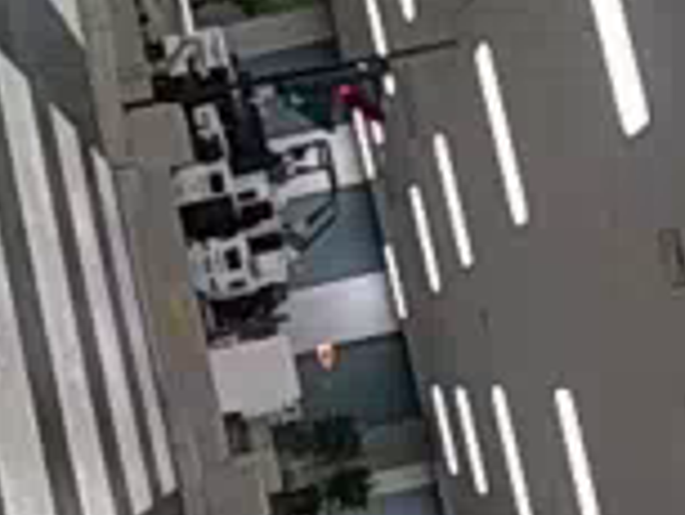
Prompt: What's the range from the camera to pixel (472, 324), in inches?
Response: 369.1

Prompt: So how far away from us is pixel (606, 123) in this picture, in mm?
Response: 4826

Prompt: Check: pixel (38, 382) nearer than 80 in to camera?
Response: Nope

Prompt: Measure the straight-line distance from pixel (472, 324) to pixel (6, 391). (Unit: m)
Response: 6.496

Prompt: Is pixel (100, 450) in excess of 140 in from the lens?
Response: Yep

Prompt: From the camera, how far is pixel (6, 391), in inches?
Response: 131.6

